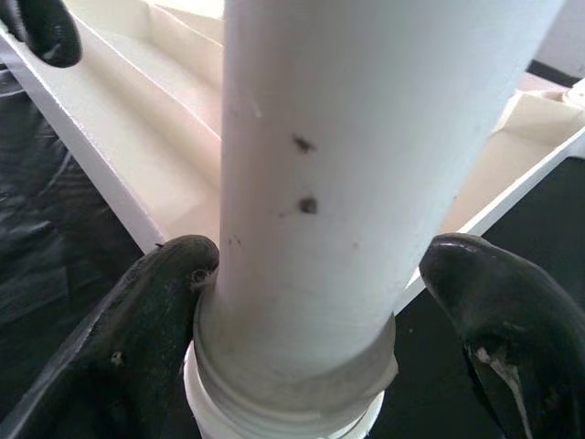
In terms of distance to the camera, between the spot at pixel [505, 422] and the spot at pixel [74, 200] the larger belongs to the spot at pixel [74, 200].
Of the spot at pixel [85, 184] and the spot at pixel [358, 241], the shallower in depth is the spot at pixel [358, 241].
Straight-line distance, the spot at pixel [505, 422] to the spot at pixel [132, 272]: 74mm.
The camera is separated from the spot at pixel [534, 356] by 61mm.
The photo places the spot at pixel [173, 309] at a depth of 71mm.
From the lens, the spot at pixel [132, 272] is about 72mm away.
